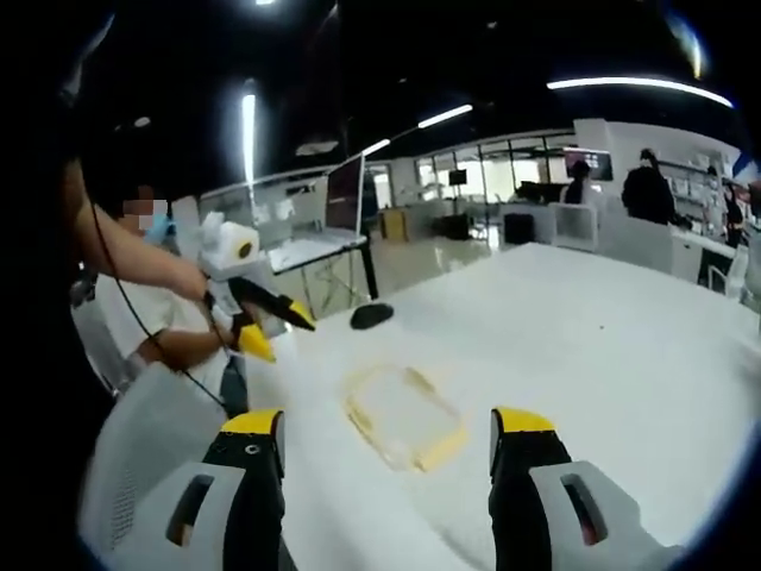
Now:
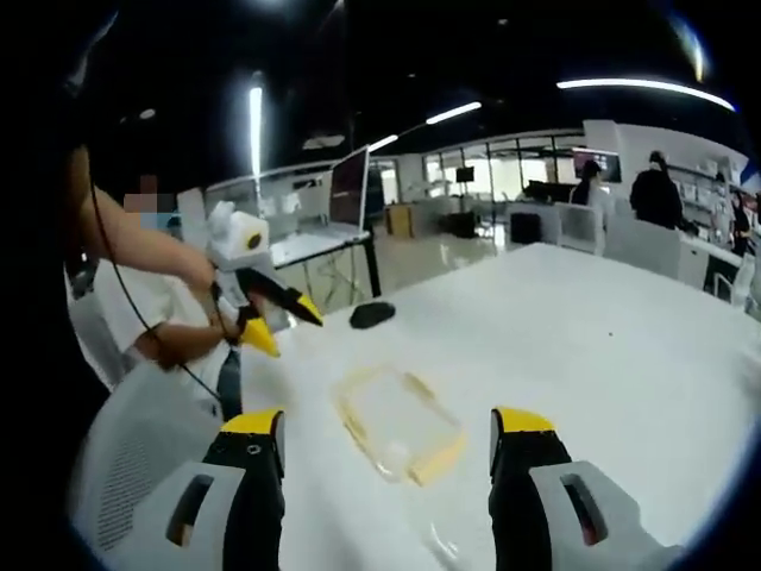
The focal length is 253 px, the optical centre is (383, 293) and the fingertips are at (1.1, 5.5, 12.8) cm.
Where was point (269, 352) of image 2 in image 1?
[264, 358]
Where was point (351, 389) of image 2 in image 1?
[356, 385]
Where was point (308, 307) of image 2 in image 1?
[301, 314]
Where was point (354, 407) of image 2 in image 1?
[359, 401]
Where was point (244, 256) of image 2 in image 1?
[235, 265]
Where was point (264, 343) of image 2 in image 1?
[259, 349]
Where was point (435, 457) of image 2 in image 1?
[437, 446]
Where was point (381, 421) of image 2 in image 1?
[384, 416]
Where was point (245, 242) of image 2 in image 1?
[236, 251]
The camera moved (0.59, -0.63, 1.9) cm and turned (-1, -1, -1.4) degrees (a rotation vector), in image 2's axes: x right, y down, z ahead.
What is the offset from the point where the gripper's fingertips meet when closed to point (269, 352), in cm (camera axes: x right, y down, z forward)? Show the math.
Match in image 1: (264, 358)
Lens distortion: too large to triangulate
Depth ≈ 25.6 cm
Right of the camera ≈ -12.8 cm
Down from the camera ≈ 6.5 cm
Offset = (right, down, depth) - fingertips = (-12.8, 6.5, 25.6) - (1.1, 5.5, 12.8) = (-13.9, 1.0, 12.8) cm
Is that point where the fingertips would close? no
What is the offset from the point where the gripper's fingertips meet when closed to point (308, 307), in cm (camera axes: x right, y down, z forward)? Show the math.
Match in image 1: (301, 314)
Lens distortion: small
With the camera's turn undone = (301, 314) rotated by (1, 1, 1.4) degrees = (306, 308)
Disparity in x = 306 - 308 = -2 px, too small to triangulate
Depth ≈ 33.1 cm
Right of the camera ≈ -10.2 cm
Down from the camera ≈ 1.8 cm
Offset = (right, down, depth) - fingertips = (-10.2, 1.8, 33.1) - (1.1, 5.5, 12.8) = (-11.3, -3.7, 20.3) cm
Is that point where the fingertips would close? no
